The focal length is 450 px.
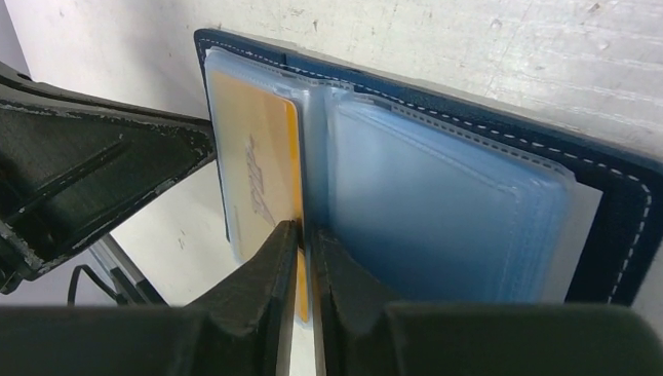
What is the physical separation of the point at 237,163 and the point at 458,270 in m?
0.094

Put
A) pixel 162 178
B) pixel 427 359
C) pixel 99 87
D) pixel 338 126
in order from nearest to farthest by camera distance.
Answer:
pixel 427 359, pixel 338 126, pixel 162 178, pixel 99 87

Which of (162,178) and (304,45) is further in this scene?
(162,178)

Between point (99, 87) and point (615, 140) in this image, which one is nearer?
point (615, 140)

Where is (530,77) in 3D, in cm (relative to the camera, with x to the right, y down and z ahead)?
(3.9, -2.2, 8.8)

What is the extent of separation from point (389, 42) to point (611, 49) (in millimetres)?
48

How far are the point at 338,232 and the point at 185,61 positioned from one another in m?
0.112

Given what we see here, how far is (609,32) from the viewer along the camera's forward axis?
0.076 m

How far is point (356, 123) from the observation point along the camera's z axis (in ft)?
0.372

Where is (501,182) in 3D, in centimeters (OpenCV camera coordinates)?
(3.2, -0.1, 8.6)

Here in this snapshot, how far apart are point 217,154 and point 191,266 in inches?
5.73

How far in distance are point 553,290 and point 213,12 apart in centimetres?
14.2

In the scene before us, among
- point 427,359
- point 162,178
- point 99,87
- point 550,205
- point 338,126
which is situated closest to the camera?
point 427,359

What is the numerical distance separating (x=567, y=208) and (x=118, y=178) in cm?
15.3

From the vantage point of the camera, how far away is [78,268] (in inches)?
18.93

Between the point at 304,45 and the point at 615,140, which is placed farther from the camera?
the point at 304,45

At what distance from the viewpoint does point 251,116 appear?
14.4cm

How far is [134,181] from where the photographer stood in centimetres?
17.2

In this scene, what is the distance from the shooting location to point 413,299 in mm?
119

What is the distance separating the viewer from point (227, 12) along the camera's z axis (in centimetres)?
15.6

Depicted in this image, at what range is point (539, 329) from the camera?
0.034 meters

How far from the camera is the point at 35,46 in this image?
1.402ft

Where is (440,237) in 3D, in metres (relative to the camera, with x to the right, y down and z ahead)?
(0.025, 0.011, 0.104)
